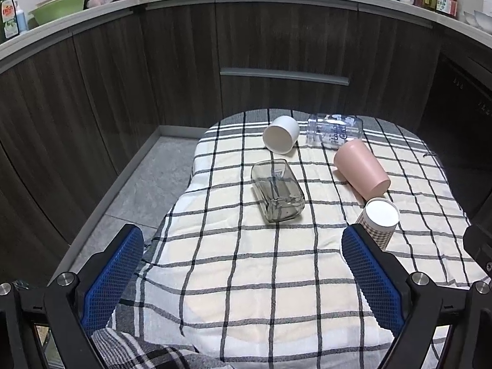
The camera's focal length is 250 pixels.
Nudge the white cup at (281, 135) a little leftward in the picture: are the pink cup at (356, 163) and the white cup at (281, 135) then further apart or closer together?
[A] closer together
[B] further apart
[B] further apart
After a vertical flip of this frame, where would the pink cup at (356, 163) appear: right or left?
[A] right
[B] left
[A] right
